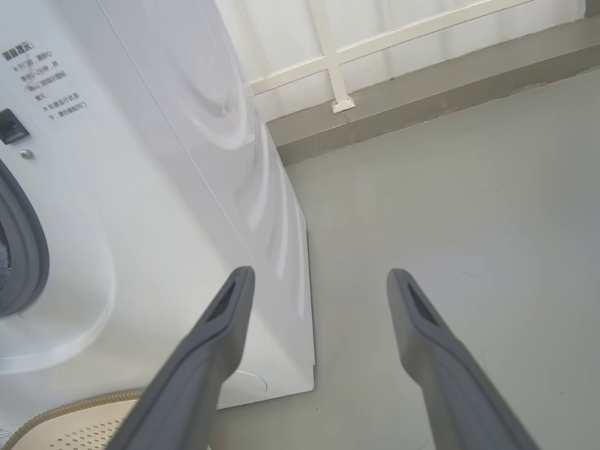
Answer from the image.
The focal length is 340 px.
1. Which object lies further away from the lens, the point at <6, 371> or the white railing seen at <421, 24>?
The white railing seen at <421, 24>
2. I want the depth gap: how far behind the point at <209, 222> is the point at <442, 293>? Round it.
24 centimetres
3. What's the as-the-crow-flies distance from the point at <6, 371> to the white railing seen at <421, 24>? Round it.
115 centimetres
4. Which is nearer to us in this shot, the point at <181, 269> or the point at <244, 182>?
The point at <181, 269>
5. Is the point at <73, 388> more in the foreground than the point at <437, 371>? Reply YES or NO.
NO
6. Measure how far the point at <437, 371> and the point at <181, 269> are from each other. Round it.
28 centimetres
